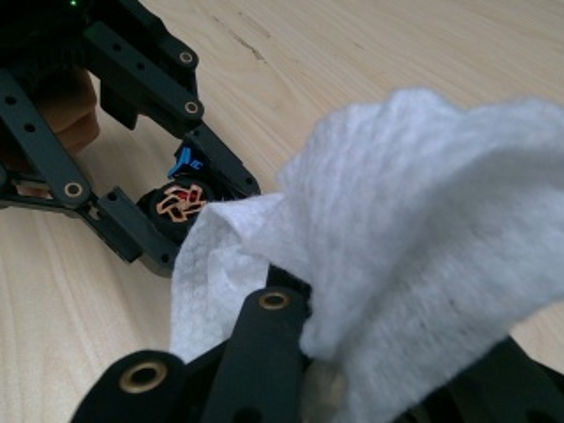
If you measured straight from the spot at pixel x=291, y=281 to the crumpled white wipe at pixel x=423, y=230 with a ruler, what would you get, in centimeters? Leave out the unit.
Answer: 3.4
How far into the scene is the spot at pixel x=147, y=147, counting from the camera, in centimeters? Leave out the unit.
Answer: 24.8
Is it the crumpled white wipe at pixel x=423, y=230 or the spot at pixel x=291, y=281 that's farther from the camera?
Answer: spot at pixel x=291, y=281
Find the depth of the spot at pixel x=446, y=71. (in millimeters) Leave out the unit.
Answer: 298
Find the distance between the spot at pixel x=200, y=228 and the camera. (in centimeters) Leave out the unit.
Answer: 11.3
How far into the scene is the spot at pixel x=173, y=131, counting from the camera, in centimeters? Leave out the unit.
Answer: 16.4
